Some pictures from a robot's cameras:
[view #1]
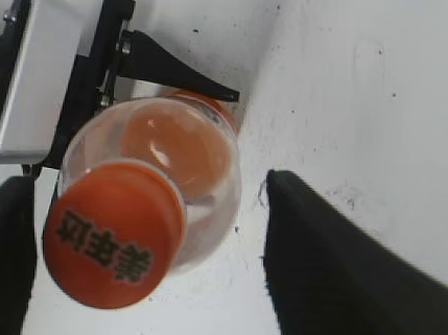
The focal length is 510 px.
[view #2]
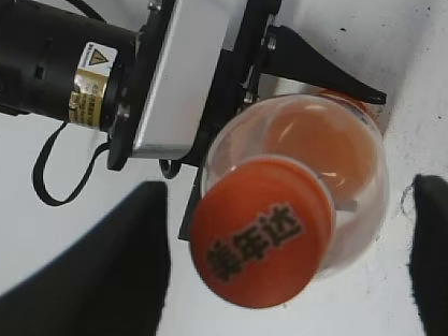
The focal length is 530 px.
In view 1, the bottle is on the left.
